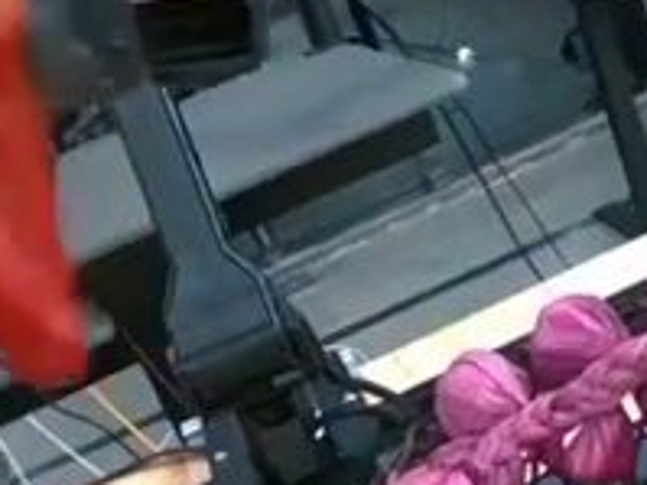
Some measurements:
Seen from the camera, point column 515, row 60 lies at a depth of 152.3 in.
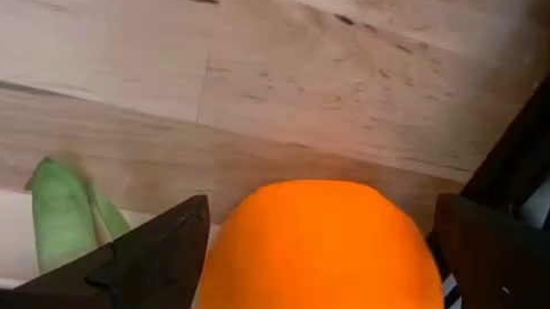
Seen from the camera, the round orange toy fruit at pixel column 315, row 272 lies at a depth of 3.9 in.
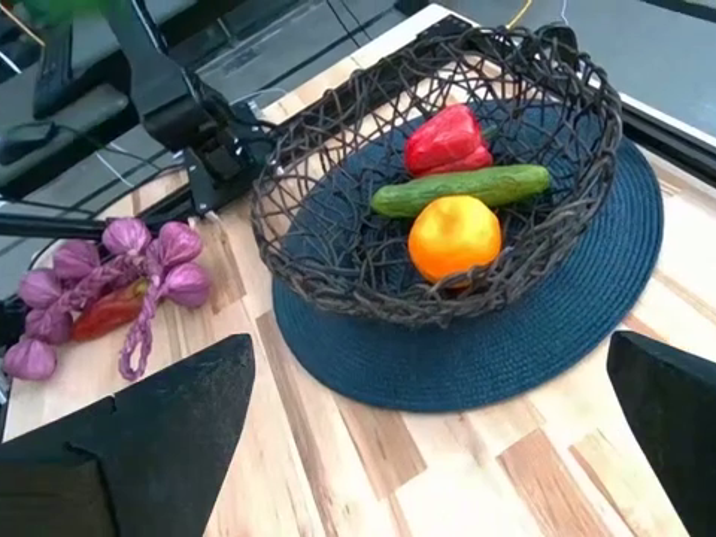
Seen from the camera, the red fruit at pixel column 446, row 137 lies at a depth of 17.6 in.
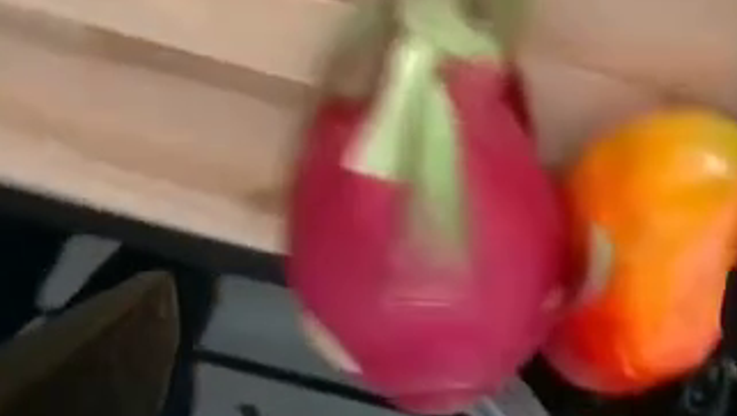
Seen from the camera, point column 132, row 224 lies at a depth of 12.9 in.
